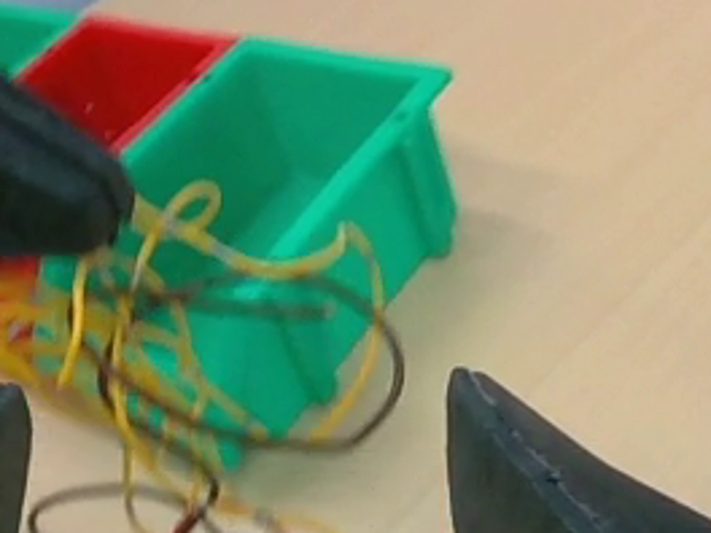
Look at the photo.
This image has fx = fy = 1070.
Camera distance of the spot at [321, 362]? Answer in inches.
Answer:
16.6 inches.
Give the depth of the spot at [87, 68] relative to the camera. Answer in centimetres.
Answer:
About 57.3 centimetres from the camera.
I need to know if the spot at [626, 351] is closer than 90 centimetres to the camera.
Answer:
yes
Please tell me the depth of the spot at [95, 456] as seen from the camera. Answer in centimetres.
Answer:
It's 45.0 centimetres away.
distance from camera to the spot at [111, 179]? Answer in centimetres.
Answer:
It's about 17.7 centimetres away.
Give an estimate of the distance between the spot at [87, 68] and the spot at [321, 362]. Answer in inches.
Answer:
9.8 inches
